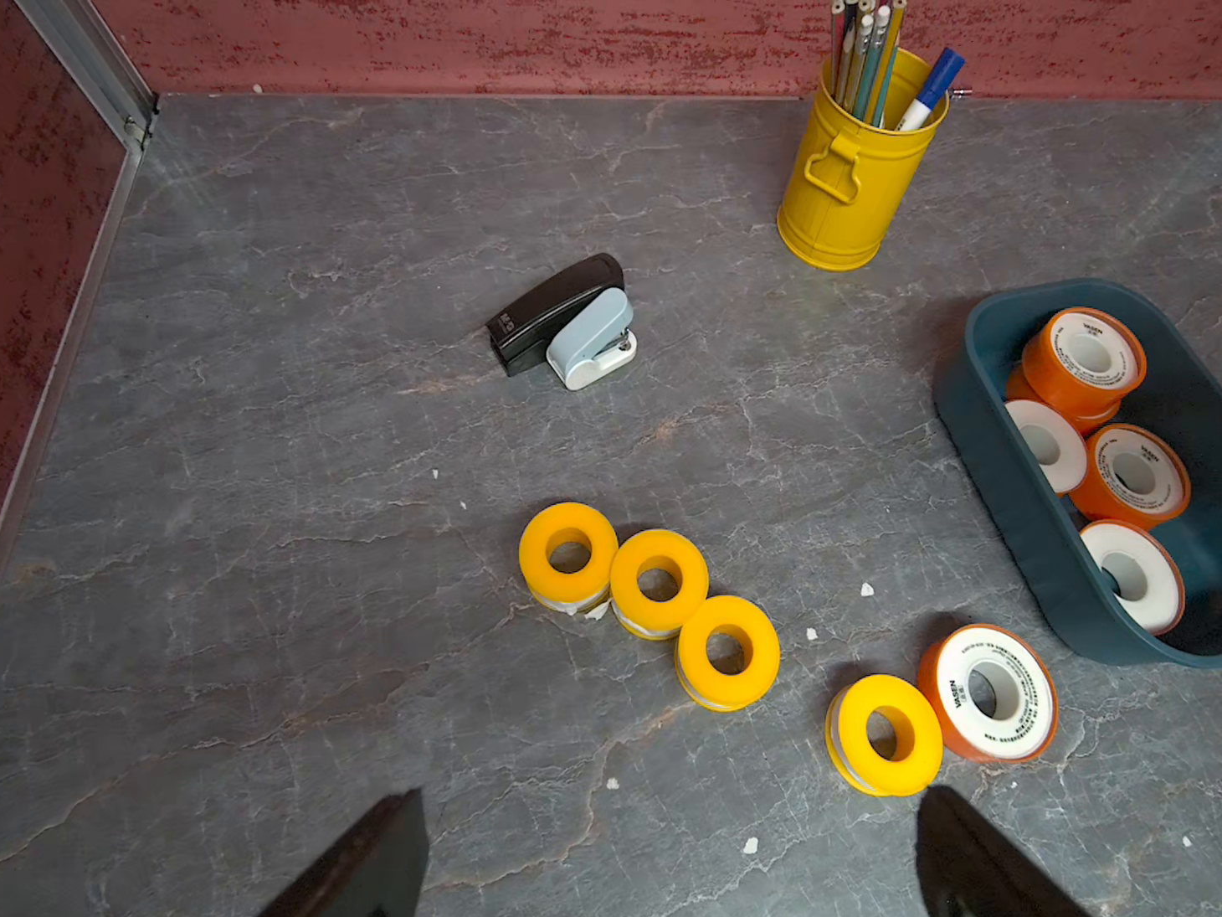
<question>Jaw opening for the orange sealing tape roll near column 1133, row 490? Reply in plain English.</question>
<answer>About 8 centimeters, judging by the image.</answer>
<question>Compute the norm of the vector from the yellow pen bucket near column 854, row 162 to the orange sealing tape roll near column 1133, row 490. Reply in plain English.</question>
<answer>Roughly 30 centimeters.</answer>
